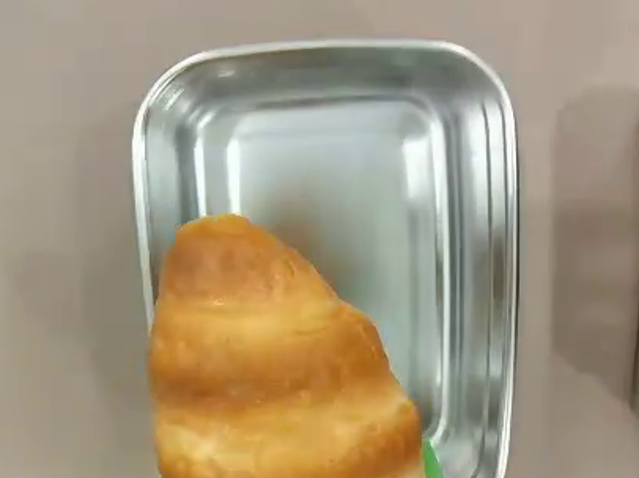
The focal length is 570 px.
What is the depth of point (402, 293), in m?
0.245
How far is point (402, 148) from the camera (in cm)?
23.0
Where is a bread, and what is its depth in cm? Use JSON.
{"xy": [288, 425], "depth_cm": 9.3}
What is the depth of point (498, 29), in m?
0.219
